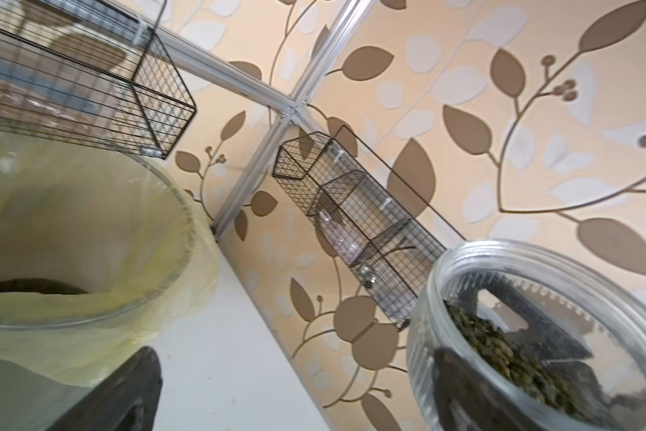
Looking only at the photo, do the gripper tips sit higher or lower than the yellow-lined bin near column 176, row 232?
Lower.
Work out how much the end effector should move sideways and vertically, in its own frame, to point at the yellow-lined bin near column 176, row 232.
156mm left; 105mm down.
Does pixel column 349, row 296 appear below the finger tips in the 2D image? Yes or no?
No.
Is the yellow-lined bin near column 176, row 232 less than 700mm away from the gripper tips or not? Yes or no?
Yes.
